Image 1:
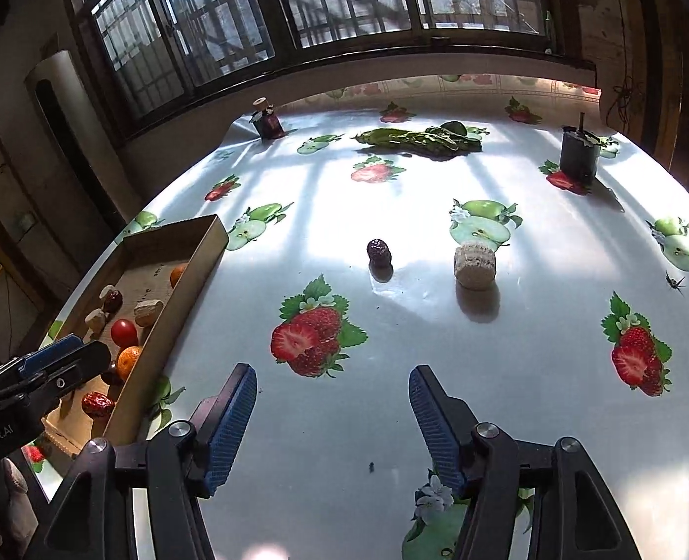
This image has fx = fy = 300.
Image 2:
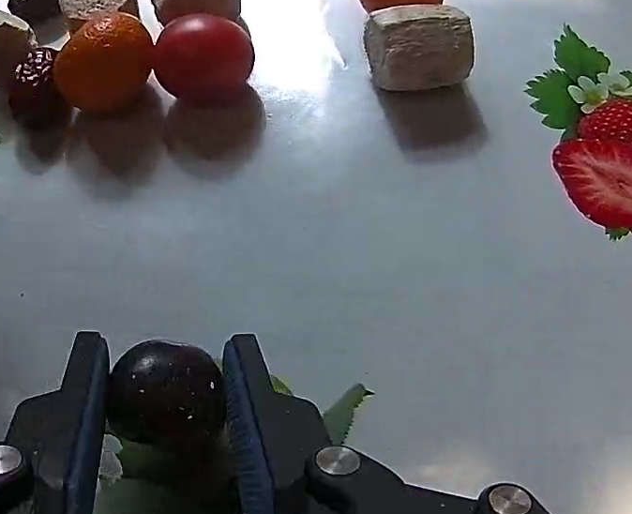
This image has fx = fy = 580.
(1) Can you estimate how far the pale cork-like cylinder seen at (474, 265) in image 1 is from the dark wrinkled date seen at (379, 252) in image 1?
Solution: Between the dark wrinkled date seen at (379, 252) in image 1 and the pale cork-like cylinder seen at (474, 265) in image 1, the distance is 0.080 m.
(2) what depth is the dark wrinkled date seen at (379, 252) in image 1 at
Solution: The depth of the dark wrinkled date seen at (379, 252) in image 1 is 0.250 m.
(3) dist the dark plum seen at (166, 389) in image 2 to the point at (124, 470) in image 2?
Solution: The direct distance between the dark plum seen at (166, 389) in image 2 and the point at (124, 470) in image 2 works out to 0.032 m.
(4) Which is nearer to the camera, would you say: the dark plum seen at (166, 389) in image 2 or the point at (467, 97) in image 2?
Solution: Of the dark plum seen at (166, 389) in image 2 and the point at (467, 97) in image 2, the shallower in depth is the dark plum seen at (166, 389) in image 2.
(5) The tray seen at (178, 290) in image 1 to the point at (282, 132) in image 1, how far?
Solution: From the tray seen at (178, 290) in image 1 to the point at (282, 132) in image 1 it is 0.529 m.
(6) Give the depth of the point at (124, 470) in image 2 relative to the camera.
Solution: The range from the camera to the point at (124, 470) in image 2 is 0.130 m.
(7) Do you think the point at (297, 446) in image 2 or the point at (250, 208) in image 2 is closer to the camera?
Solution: For the point at (297, 446) in image 2 versus the point at (250, 208) in image 2, closer to the camera is the point at (297, 446) in image 2.
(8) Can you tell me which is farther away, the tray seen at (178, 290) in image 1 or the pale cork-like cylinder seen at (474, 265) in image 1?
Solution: Comparing how far the tray seen at (178, 290) in image 1 and the pale cork-like cylinder seen at (474, 265) in image 1 are from the camera, the farther is the tray.
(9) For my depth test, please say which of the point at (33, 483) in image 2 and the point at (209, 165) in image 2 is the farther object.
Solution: Checking the point at (33, 483) in image 2 against the point at (209, 165) in image 2, the farther from the camera turns out to be the point at (209, 165) in image 2.
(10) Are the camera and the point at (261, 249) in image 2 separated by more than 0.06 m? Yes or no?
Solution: yes
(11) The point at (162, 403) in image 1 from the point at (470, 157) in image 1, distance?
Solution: The vector from the point at (162, 403) in image 1 to the point at (470, 157) in image 1 has a length of 0.462 m.
